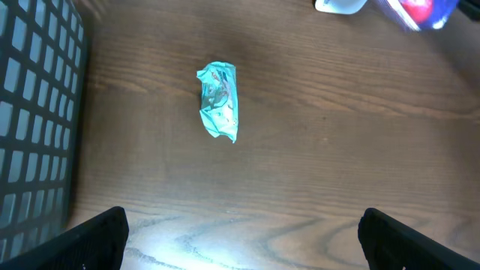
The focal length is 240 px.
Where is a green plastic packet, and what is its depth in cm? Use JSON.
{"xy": [217, 76], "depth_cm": 35.0}
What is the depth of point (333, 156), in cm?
40.4
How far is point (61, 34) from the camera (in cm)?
26.6
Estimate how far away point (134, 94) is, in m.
0.371
